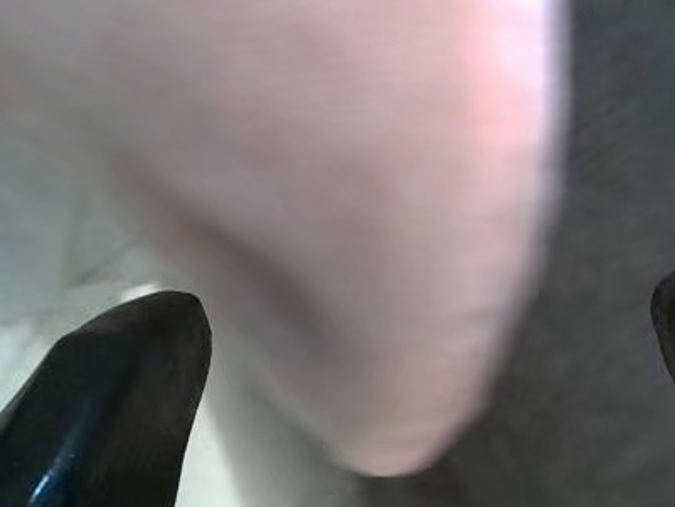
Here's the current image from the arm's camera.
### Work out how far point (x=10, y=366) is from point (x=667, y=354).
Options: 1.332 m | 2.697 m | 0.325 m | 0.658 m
0.658 m

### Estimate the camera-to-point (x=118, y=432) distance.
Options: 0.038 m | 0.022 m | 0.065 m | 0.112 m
0.065 m

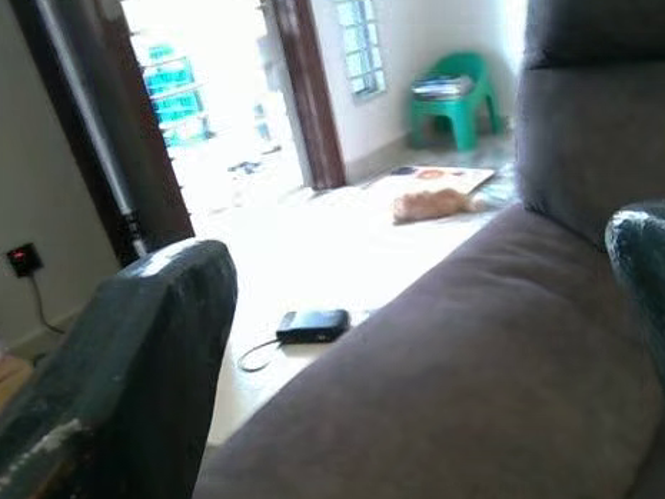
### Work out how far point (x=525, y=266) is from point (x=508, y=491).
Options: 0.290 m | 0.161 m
0.290 m

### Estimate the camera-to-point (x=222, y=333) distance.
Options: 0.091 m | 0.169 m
0.091 m

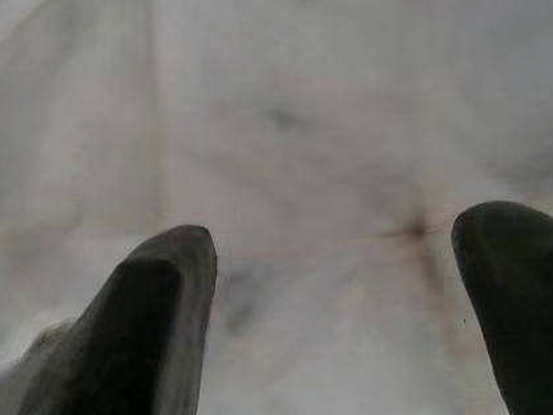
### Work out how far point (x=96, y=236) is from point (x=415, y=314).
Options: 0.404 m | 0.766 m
0.404 m

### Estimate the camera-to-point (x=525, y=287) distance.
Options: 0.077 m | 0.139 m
0.077 m

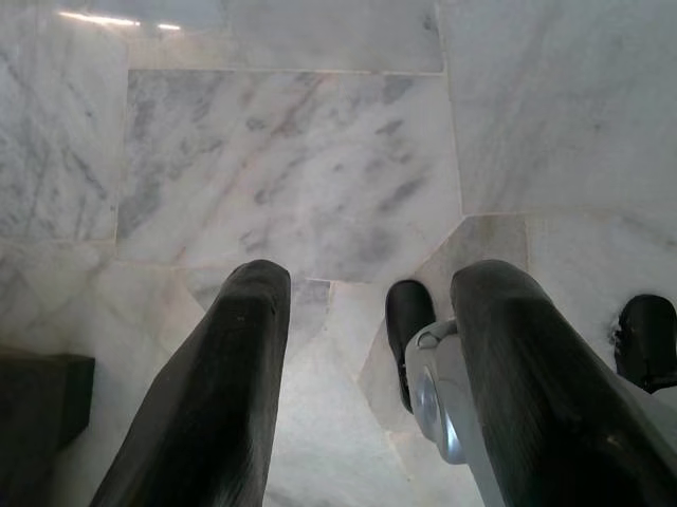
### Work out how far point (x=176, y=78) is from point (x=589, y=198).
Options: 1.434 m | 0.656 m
0.656 m

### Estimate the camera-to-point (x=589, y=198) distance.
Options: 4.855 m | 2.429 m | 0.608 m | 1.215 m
0.608 m

